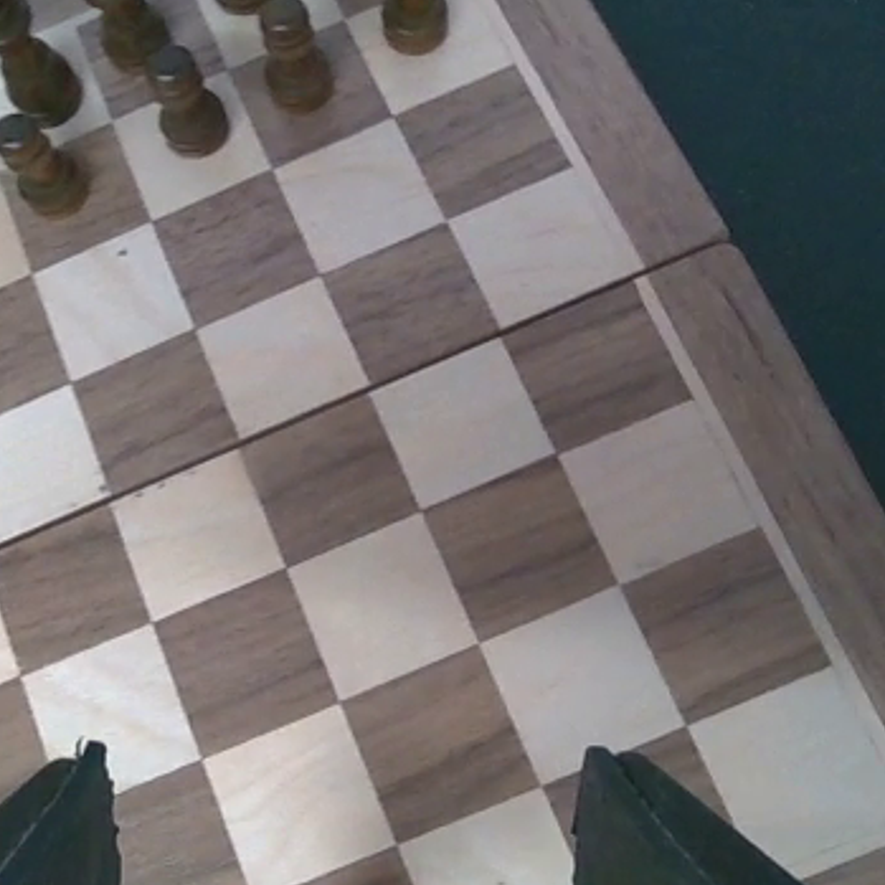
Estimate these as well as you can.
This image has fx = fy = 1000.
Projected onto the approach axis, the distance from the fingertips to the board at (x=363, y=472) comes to 11.8 cm.
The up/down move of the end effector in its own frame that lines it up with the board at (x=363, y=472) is 2.2 cm down.
